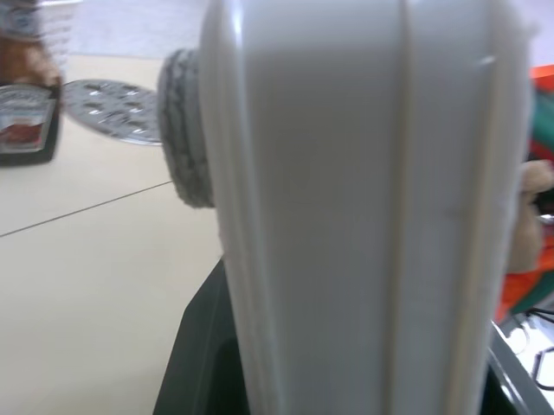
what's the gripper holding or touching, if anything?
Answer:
I can't tell, because a big pale grey object right in front of the camera hides any contact.
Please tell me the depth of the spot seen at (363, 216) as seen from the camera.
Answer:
56mm
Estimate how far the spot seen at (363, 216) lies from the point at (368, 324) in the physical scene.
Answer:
20mm
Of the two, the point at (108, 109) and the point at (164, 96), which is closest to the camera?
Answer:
the point at (164, 96)
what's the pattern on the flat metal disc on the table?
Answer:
round holes or raised bumps
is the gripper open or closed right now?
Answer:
can't tell, view is blocked
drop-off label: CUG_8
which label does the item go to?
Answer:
It goes to CUG_8.
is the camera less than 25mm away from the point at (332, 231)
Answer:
nope
